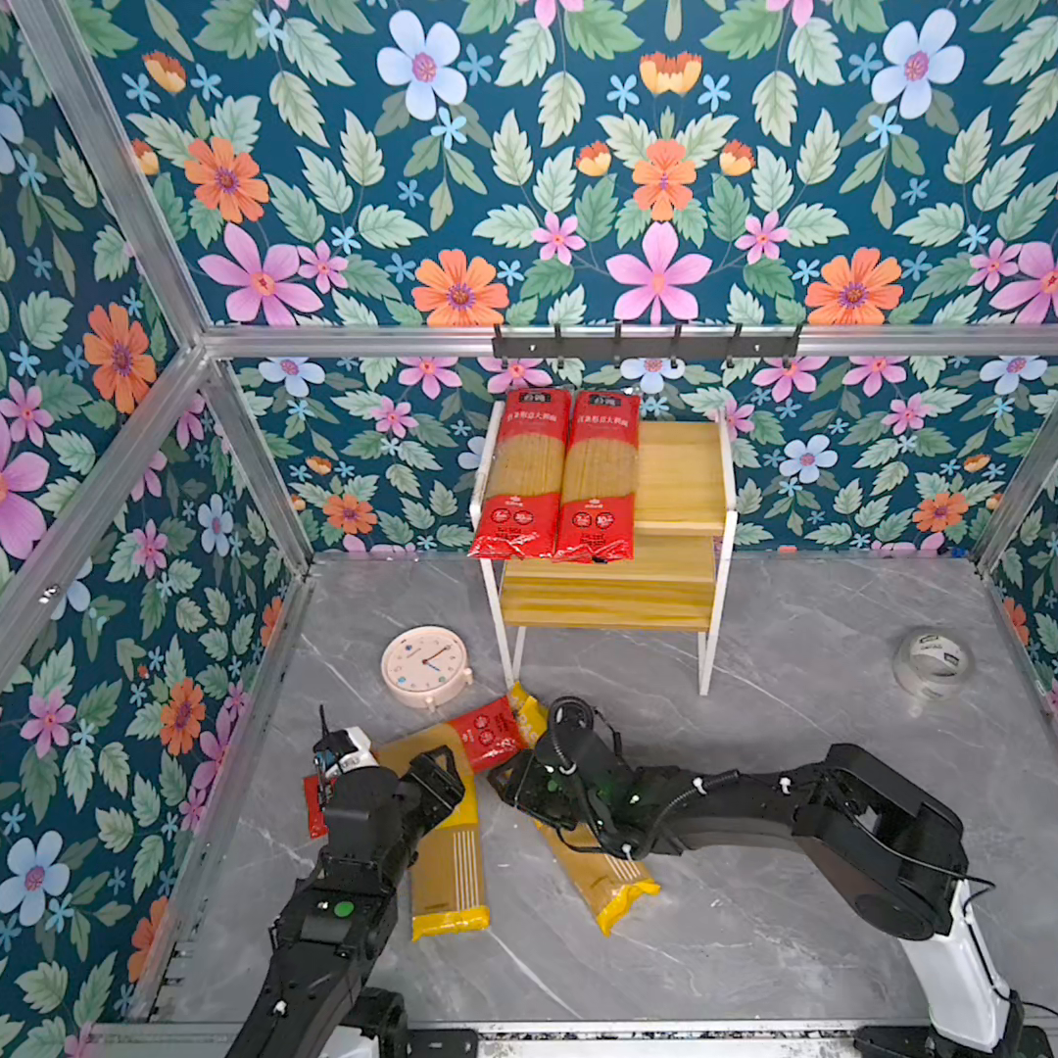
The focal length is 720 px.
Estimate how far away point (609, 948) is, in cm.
84.0
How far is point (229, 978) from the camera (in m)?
0.829
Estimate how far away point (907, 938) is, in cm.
53.8
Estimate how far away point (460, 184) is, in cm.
80.9
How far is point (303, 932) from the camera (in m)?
0.584
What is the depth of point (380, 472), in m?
1.142
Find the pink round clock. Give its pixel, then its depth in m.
(427, 666), 1.061 m
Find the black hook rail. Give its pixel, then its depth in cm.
(559, 348), 93.7 cm
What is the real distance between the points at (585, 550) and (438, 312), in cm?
42.3
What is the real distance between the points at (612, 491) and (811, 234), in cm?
40.0
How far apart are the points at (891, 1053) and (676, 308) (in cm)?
89.6
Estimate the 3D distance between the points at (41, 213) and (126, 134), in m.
0.142
